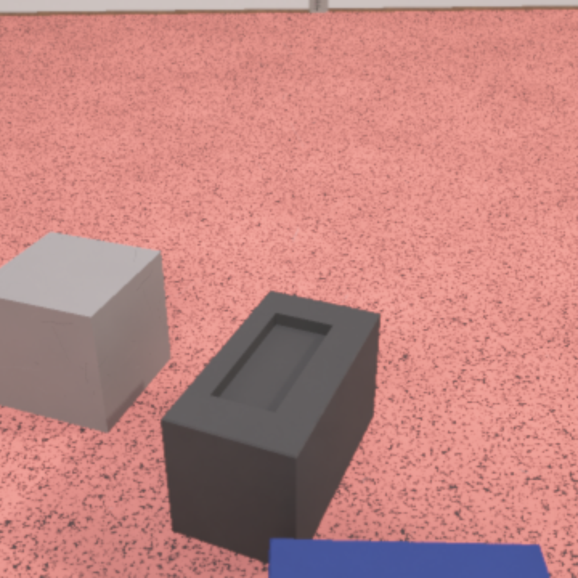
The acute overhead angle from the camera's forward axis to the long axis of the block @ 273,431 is 22°.
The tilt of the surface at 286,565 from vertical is 90°.
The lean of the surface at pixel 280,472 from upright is 0°.
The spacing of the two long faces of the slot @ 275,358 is 0.019 metres.
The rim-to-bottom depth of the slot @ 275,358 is 0.004 metres.
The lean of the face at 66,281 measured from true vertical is 90°.
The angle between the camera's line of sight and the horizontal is 30°.
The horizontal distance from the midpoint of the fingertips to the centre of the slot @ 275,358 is 0.100 metres.
